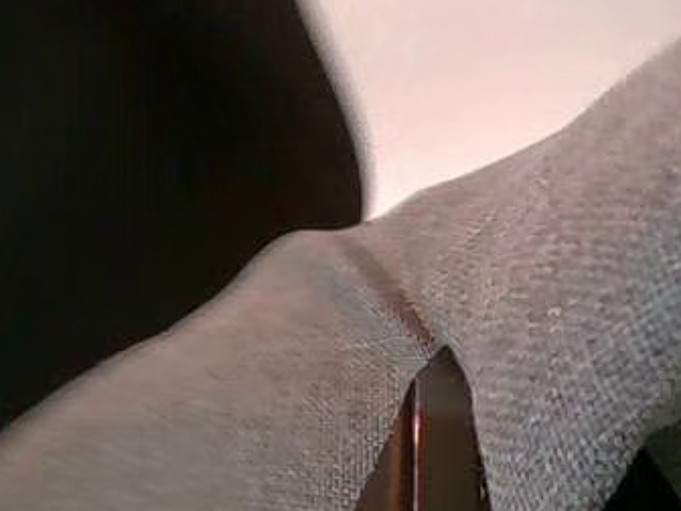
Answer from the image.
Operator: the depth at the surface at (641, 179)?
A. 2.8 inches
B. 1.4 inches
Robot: A
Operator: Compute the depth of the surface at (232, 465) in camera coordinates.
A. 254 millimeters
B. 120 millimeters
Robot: B
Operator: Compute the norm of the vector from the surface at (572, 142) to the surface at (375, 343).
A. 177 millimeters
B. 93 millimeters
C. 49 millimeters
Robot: C
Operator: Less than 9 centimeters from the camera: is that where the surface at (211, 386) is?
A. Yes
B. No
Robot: B
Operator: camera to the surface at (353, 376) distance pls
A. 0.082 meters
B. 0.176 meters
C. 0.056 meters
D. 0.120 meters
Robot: D
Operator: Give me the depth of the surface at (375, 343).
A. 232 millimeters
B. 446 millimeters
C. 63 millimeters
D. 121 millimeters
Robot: D
